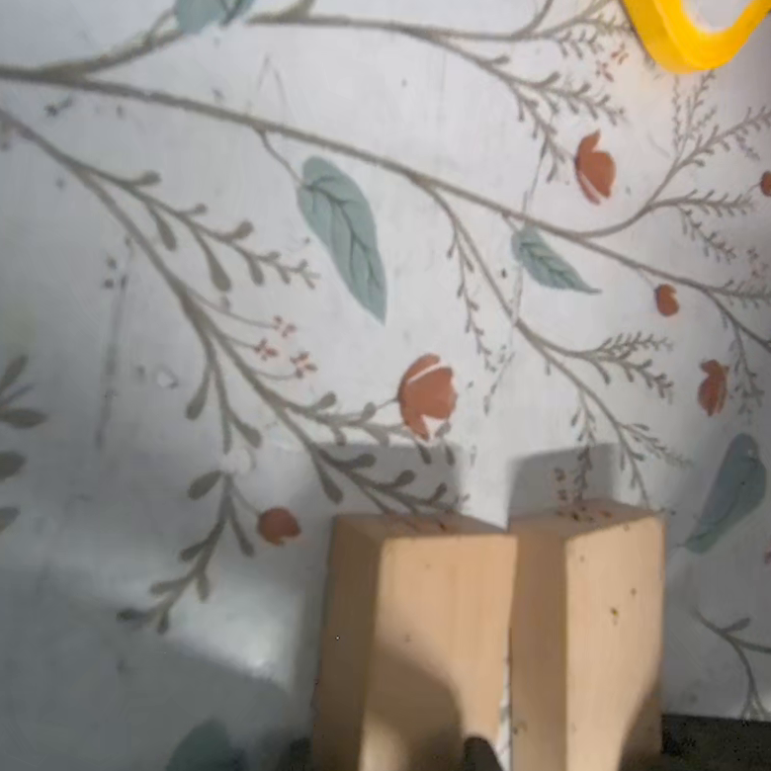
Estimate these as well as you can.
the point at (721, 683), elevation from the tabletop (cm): 0.0
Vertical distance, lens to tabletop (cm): 8.8
